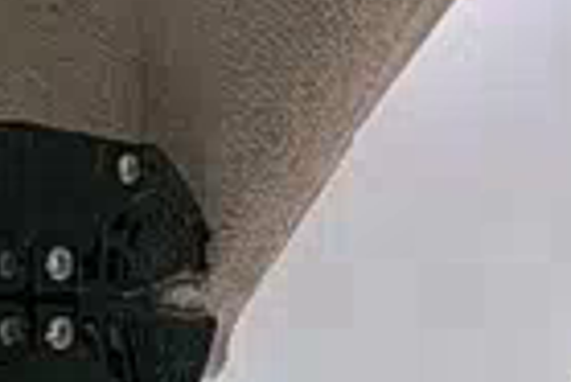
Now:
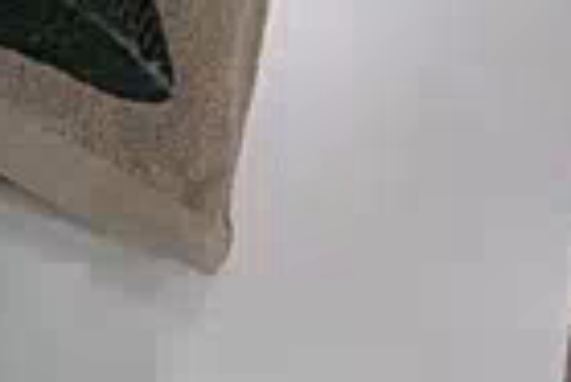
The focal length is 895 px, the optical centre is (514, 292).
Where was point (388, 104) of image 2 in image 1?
[432, 263]
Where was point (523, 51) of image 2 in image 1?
out of view
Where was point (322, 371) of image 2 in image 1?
out of view
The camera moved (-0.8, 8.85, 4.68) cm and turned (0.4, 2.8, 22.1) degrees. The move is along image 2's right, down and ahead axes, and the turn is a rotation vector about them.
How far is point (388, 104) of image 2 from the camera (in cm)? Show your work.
Same point in image 1: (432, 263)
Lens distortion: small
With the camera's turn undone = (432, 263) rotated by (-0.4, -2.8, -22.1) degrees = (385, 310)
Shift in y = 310 - 104 = 206 px
Pixels from centre = 310 - 292 = 18 px
Depth = (focal length * move down - pixels from centre * move ahead) / shift = (895 * 8.85 - 18 * 4.68) / 206 = (7920.75 - 84.24) / 206 = 7836.51 / 206 = 38.0 cm
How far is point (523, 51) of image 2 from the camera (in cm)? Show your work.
Same point in image 1: out of view, so can't triangulate
Depth by eye ~ 47.0 cm
